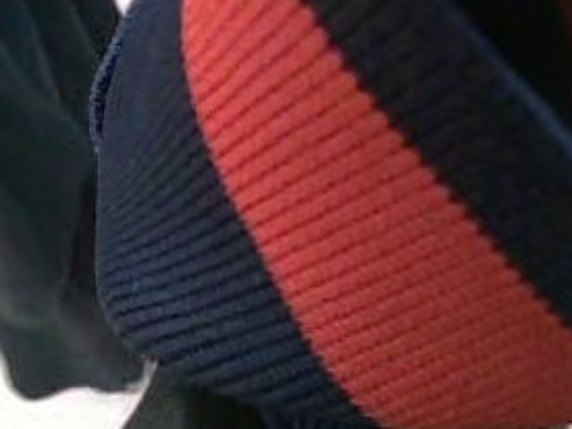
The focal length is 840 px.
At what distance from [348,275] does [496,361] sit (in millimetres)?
11

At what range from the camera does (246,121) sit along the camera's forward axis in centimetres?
5.6

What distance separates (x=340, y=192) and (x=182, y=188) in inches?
0.46

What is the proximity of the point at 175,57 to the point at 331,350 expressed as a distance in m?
0.023

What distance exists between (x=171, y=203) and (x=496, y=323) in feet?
0.078

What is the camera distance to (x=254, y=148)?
5.6cm

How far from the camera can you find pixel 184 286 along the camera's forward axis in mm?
60

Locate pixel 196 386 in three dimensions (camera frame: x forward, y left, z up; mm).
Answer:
(62, 7, -13)

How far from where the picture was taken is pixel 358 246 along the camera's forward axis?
0.054m

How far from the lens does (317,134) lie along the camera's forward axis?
55 mm

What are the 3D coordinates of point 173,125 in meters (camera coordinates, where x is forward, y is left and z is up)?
(0.059, 0.008, 0.006)

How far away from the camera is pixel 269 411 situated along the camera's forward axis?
61mm

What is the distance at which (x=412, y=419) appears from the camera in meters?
0.056

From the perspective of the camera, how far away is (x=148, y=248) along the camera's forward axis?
6.2 centimetres

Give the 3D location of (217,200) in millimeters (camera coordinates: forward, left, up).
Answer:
(57, 5, 1)

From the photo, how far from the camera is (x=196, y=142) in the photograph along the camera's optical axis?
5.8 centimetres
